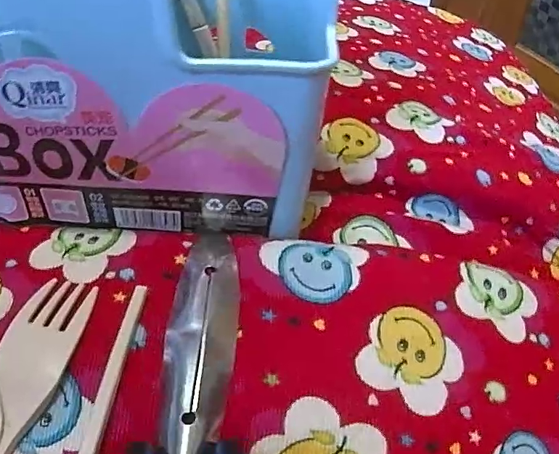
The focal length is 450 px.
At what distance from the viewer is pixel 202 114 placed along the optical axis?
136 millimetres

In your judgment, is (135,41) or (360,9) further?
(360,9)

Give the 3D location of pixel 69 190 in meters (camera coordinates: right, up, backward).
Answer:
(-0.078, 0.017, -0.156)

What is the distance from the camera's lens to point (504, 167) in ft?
0.731

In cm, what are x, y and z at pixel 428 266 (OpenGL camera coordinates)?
(5.8, -1.3, -16.7)

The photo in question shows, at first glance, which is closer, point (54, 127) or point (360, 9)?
point (54, 127)

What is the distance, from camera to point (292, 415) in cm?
12.2

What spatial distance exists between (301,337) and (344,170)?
0.327 ft

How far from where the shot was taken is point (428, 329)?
0.149 metres

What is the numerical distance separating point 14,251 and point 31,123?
55 mm

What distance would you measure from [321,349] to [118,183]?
92 mm

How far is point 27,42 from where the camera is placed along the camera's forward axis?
0.368ft

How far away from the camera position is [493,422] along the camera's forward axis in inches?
5.02

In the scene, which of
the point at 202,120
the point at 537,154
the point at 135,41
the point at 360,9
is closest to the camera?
the point at 135,41

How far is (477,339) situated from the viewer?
0.486 feet

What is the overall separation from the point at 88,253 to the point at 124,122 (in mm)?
54

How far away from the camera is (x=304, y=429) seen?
120mm

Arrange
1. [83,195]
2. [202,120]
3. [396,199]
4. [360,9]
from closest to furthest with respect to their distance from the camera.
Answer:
1. [202,120]
2. [83,195]
3. [396,199]
4. [360,9]

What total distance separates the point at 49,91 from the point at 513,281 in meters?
0.185

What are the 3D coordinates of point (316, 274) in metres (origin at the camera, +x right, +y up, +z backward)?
(0.013, -0.016, -0.158)

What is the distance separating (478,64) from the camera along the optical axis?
32.0 centimetres

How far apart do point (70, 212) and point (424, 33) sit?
1.050 feet

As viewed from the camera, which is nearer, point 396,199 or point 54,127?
point 54,127
